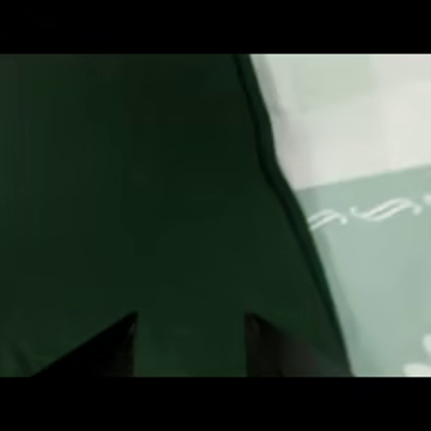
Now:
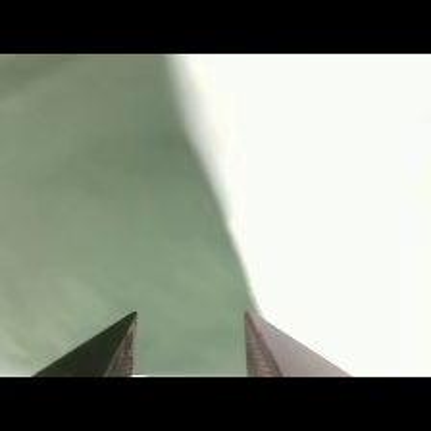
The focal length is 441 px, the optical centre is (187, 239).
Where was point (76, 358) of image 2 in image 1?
on the gripper
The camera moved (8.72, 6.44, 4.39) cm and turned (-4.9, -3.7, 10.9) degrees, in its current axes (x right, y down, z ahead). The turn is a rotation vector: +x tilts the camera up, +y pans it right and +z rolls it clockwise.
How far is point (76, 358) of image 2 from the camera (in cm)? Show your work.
In image 1: it moves with the camera, so can't triangulate
Depth by eye ≈ 14.2 cm
